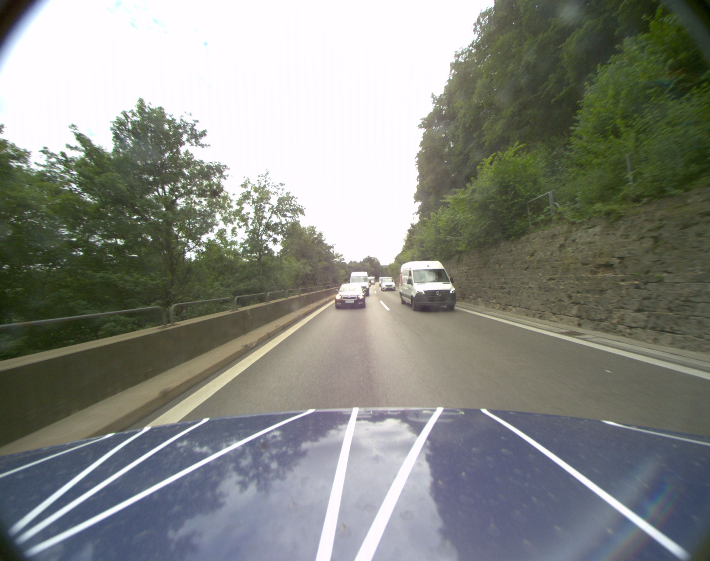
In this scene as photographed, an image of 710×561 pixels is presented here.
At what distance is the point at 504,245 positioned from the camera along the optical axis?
1167 centimetres

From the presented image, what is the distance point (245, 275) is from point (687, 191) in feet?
76.2

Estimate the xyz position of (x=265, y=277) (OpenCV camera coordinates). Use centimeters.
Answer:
(-849, -54, 2336)

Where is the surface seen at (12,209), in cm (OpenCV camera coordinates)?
(-1071, -228, 776)

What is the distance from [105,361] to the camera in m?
3.25

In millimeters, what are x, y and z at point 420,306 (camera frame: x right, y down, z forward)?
(3802, 1384, 14673)

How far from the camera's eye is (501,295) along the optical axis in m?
11.0

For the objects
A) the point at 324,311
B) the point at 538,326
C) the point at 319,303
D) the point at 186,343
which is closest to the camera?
the point at 186,343

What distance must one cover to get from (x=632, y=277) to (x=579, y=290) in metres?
1.34

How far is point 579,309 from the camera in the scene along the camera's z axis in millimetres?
7020

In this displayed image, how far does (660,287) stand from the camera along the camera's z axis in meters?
5.22

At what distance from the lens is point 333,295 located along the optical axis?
26683mm

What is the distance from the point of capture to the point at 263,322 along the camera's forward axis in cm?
851

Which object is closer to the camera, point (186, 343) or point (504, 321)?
point (186, 343)

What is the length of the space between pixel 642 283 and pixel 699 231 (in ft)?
4.13

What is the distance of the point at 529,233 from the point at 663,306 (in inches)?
214

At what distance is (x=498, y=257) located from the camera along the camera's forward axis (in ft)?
39.2

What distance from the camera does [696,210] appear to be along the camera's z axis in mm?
4928

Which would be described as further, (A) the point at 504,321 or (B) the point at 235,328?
(A) the point at 504,321

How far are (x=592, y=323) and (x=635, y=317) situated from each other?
38.7 inches

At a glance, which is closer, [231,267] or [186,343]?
[186,343]

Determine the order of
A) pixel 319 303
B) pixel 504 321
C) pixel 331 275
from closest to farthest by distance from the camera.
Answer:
pixel 504 321
pixel 319 303
pixel 331 275

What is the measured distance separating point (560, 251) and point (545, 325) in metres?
2.52
